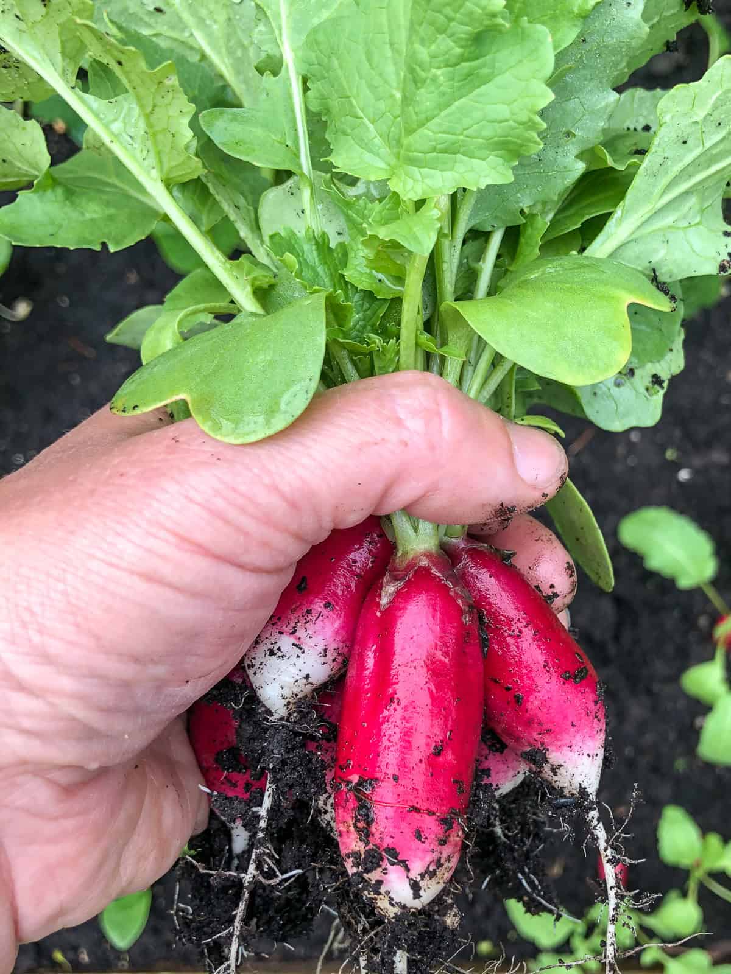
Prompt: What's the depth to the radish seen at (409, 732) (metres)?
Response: 0.168 metres

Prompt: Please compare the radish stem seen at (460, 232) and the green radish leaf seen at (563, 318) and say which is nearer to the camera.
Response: the green radish leaf

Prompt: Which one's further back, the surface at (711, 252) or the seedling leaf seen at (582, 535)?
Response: the seedling leaf seen at (582, 535)

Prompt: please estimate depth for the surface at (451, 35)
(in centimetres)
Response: 13.6 centimetres

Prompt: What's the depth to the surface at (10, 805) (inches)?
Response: 6.6 inches

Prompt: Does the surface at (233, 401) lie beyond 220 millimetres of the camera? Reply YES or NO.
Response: NO

